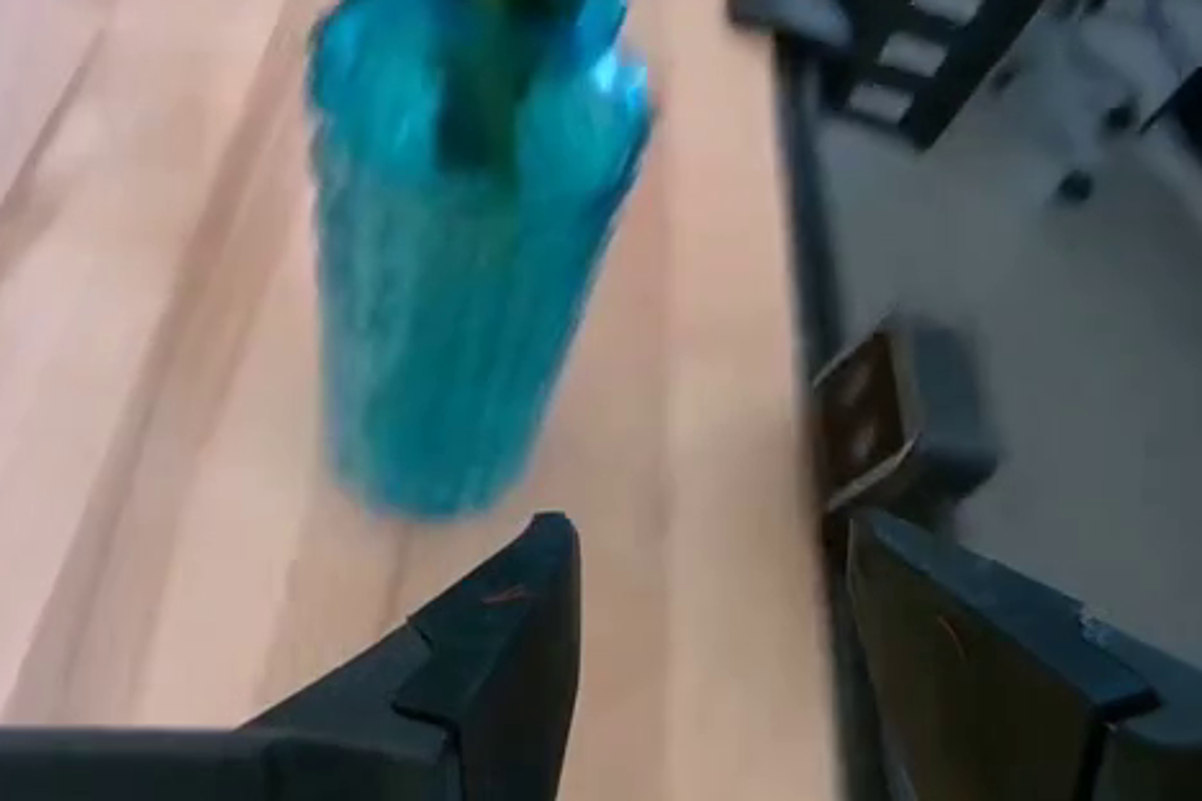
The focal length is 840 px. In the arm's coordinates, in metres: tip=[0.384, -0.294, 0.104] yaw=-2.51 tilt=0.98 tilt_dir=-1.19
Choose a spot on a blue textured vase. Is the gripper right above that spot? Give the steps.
Blue textured vase: at (481, 111)
Going straight down, the gripper lands at: (522, 740)
Error right in the image: about -0.039 m
Error up in the image: about 0.055 m
Image right, in the arm's axes = (cos(yaw), sin(yaw)) = (cos(-2.51), sin(-2.51)) = (-0.807, -0.590)
Image up, in the arm's axes = (-sin(yaw), cos(yaw)) = (0.590, -0.807)
Move = error right * image right + error up * image up = -0.039 * (-0.807, -0.590) + 0.055 * (0.590, -0.807) = (0.064, -0.021) m
Target = tip + move = (0.384, -0.294) + (0.064, -0.021) = (0.448, -0.315) m
Distance to move = sqrt(0.064^2 + (-0.021)^2) = 0.067 m
Lined up (within 0.02 m)? 0.067 >= 0.02, so no
